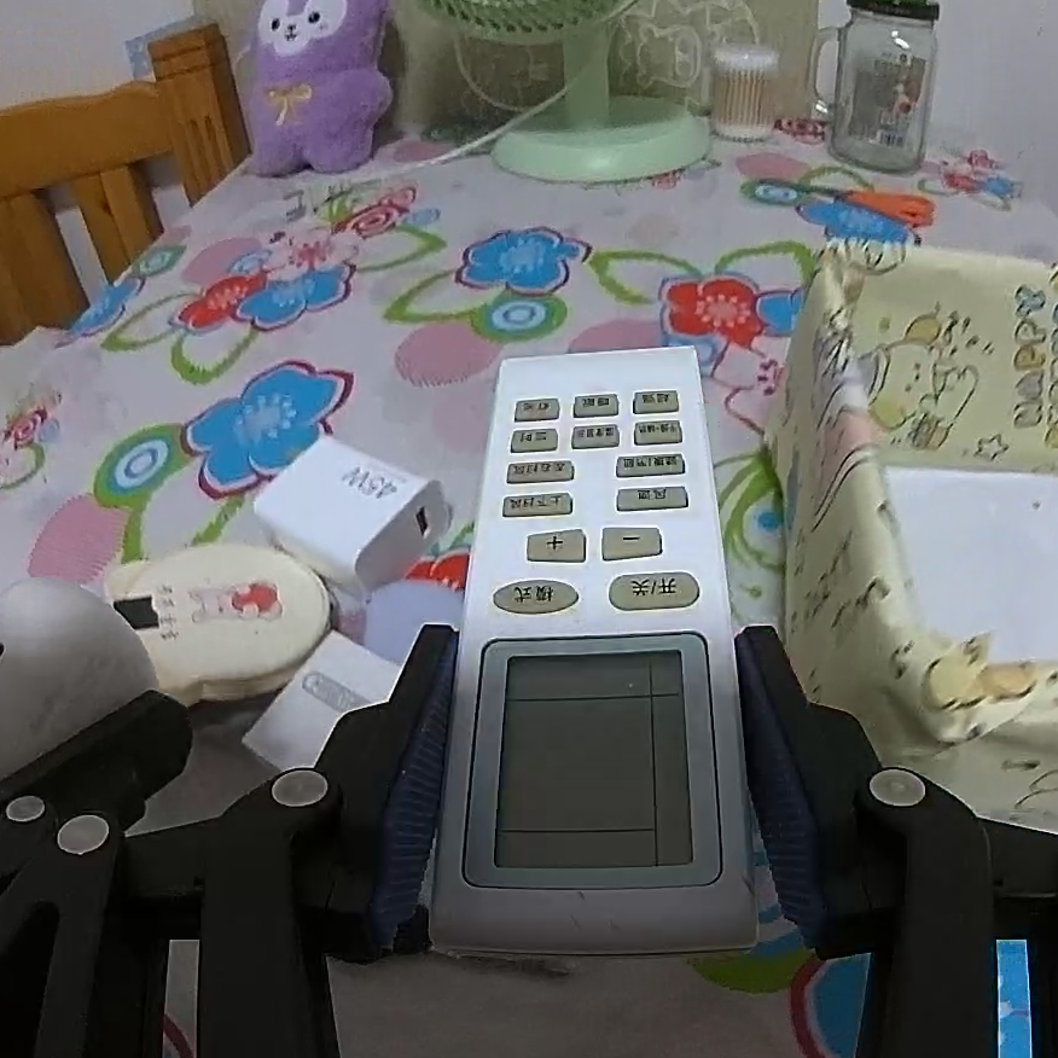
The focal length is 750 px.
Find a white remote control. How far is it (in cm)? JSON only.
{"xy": [593, 794], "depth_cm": 9.4}
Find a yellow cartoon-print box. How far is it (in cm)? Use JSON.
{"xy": [922, 353], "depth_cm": 23.2}
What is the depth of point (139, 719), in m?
0.109
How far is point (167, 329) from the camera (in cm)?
39.8
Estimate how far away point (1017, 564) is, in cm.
23.2
